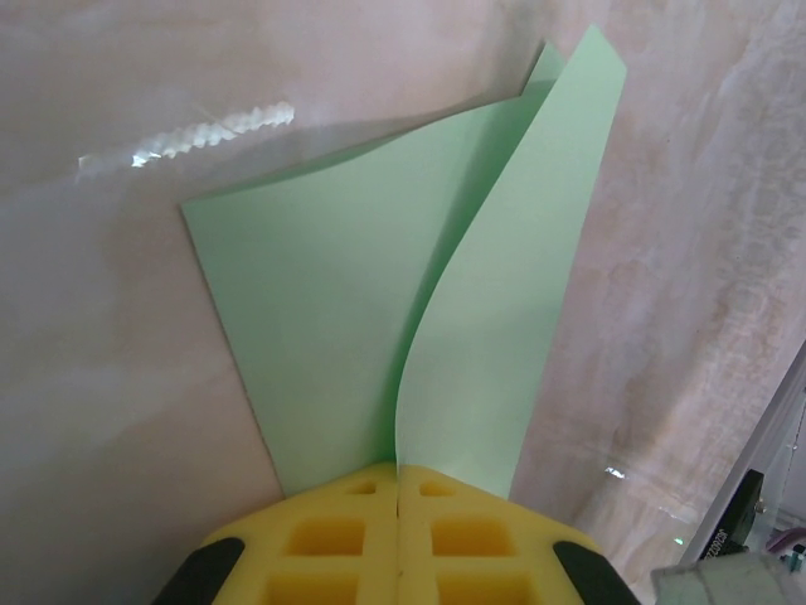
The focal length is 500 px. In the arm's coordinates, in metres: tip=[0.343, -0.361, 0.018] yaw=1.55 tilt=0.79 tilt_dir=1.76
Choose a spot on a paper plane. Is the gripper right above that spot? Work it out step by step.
Paper plane: at (328, 315)
Spot straight below the gripper: (393, 484)
Error right in the image ≈ -0.014 m
Error up in the image ≈ 0.037 m
Image right, in the arm's axes = (cos(yaw), sin(yaw)) = (cos(1.55), sin(1.55)) = (0.021, 1.000)
Image up, in the arm's axes = (-sin(yaw), cos(yaw)) = (-1.000, 0.021)
Move = error right · image right + error up · image up = -0.014 · (0.021, 1.000) + 0.037 · (-1.000, 0.021) = (-0.037, -0.013) m
New position = tip + move = (0.343, -0.361) + (-0.037, -0.013) = (0.306, -0.374) m
Length of the move = √((-0.037)² + (-0.013)²) = 0.039 m
Lined up (within 0.02 m)? 0.039 ≥ 0.02, so no
